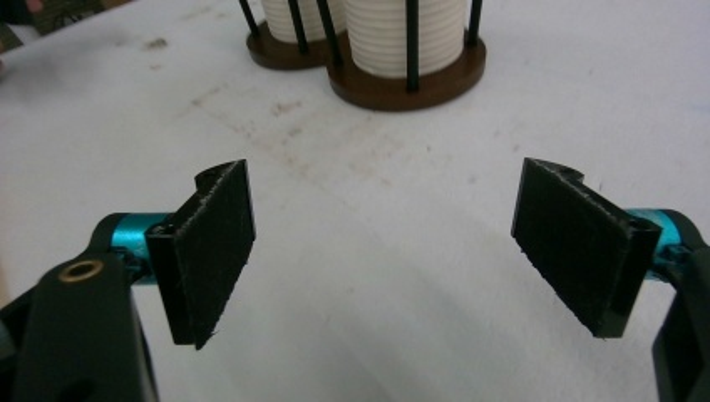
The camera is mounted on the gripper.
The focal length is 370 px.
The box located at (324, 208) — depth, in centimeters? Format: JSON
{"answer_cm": null}
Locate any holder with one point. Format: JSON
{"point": [402, 86]}
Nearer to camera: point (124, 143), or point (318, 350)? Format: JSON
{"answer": "point (318, 350)"}
